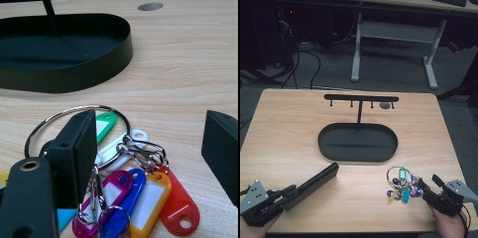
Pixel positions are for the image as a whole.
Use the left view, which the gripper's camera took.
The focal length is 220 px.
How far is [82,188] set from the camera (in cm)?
8.2

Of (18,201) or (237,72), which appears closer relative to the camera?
(18,201)

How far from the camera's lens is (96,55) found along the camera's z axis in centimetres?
29.0

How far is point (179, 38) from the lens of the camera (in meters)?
0.295

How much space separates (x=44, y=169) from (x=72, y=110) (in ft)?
0.487

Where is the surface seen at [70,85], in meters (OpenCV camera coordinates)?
(-0.051, -0.036, 0.234)

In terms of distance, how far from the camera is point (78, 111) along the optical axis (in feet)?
0.698

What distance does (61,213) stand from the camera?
0.443 feet

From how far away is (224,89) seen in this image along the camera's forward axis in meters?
0.201

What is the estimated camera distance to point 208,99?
19.5 centimetres

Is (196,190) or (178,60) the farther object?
(178,60)

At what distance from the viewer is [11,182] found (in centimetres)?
6.4

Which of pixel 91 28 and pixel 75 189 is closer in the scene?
pixel 75 189

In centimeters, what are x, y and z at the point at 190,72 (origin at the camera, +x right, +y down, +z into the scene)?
(7.8, -5.0, 23.0)

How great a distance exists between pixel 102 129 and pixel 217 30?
0.234 metres

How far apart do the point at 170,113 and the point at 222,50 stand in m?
0.130

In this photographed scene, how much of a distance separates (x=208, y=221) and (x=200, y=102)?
0.107 meters

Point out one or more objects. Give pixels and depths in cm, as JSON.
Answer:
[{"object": "key tags", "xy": [136, 193], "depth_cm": 12.8}, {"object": "tray wall", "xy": [46, 78], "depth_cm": 23.0}]
